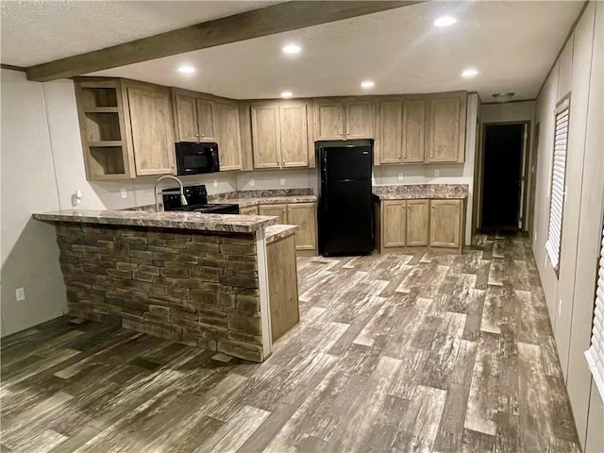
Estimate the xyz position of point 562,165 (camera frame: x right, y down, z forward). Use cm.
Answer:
(205, -48, 300)

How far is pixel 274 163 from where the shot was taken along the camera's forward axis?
5.92m

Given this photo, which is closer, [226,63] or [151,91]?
[226,63]

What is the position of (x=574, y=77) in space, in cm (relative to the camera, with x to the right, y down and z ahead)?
(183, -100, 256)

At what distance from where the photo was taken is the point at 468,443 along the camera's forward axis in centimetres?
195

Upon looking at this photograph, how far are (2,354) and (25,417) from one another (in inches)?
43.1

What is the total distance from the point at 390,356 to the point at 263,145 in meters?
3.95

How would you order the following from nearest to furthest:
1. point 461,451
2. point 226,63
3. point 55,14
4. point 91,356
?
point 461,451 < point 55,14 < point 91,356 < point 226,63

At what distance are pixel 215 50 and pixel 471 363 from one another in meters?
3.09

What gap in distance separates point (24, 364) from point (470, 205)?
5813 millimetres

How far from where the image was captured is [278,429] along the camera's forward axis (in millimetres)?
2107

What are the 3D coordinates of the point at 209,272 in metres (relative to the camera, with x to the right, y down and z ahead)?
(-0.71, 0.35, 2.91)

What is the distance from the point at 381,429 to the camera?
2.08 m

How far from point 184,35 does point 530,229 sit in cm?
575

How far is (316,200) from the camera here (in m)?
5.73

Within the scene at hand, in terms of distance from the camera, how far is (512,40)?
3016 millimetres

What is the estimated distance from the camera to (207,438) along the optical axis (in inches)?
81.0

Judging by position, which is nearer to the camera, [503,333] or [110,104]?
[503,333]

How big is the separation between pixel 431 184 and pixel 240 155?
305 centimetres

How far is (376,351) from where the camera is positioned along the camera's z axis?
9.59 feet

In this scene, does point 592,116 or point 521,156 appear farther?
point 521,156

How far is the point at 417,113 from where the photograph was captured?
5.61 metres

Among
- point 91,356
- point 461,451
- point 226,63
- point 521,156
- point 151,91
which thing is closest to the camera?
point 461,451
